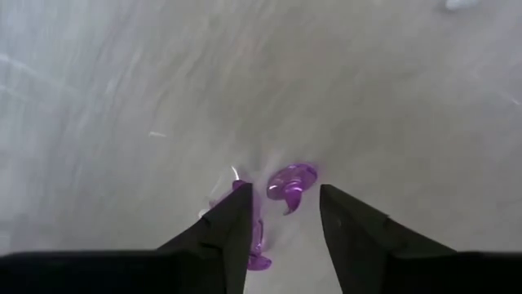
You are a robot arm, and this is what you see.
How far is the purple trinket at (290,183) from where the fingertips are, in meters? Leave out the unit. 0.011
